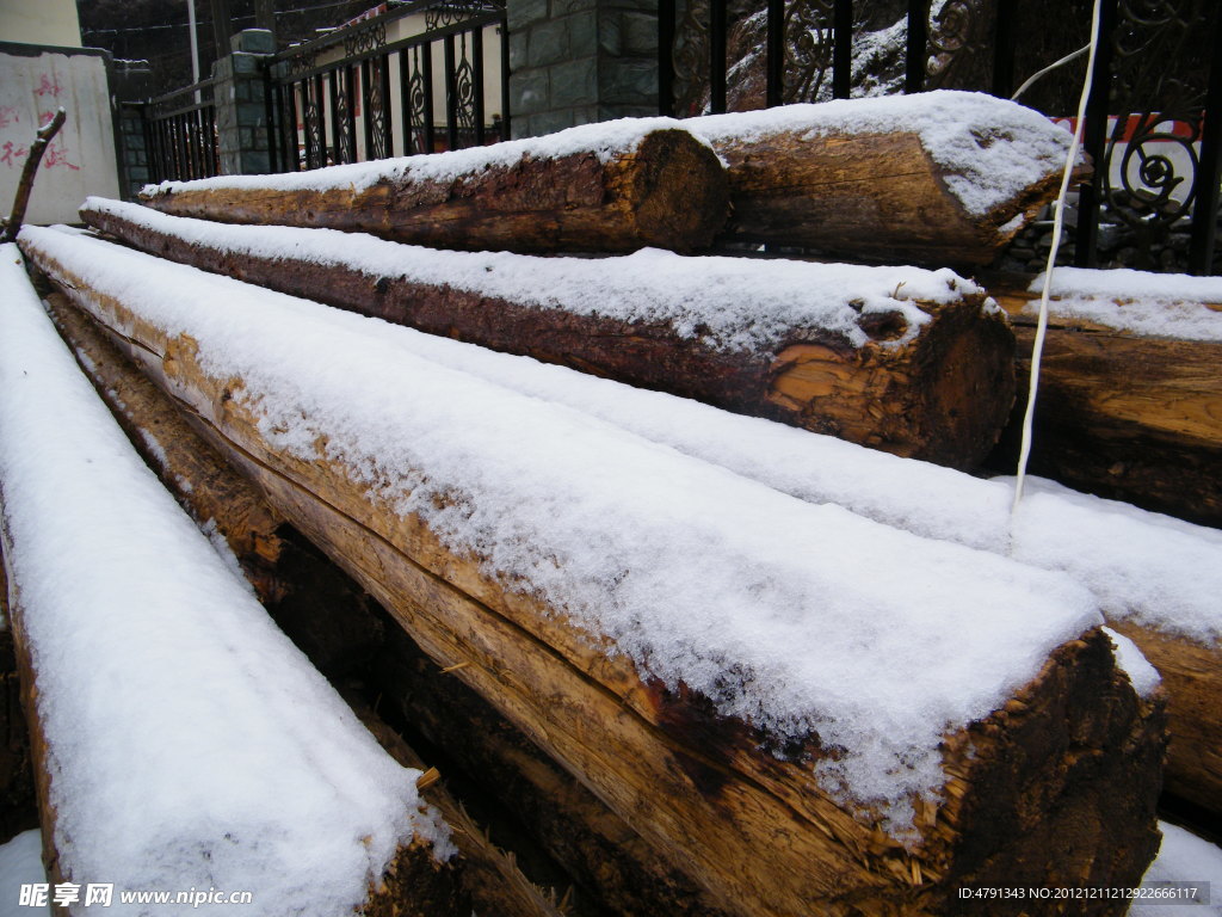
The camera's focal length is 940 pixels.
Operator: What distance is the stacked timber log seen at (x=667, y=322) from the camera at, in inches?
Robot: about 89.2 inches
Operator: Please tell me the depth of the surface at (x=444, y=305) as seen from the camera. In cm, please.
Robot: about 305.1 centimetres
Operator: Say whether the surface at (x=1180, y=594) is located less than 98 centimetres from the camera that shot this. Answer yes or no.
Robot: no
